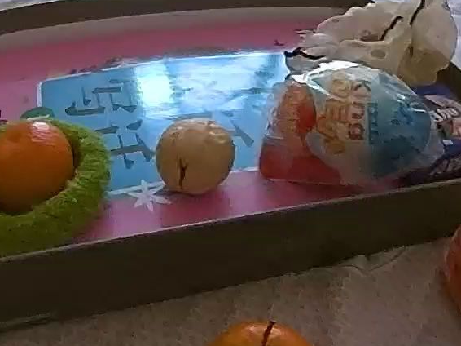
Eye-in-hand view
[request] From the camera's view, to catch the pale fruit seen at (194, 151) before it topples sideways into the orange seen at (26, 166), put the support on its right or left side?
[reply] left
[request] If the orange seen at (26, 166) were nudged slightly leftward in the image, would it get farther sideways from the pale fruit seen at (194, 151)?
[reply] yes
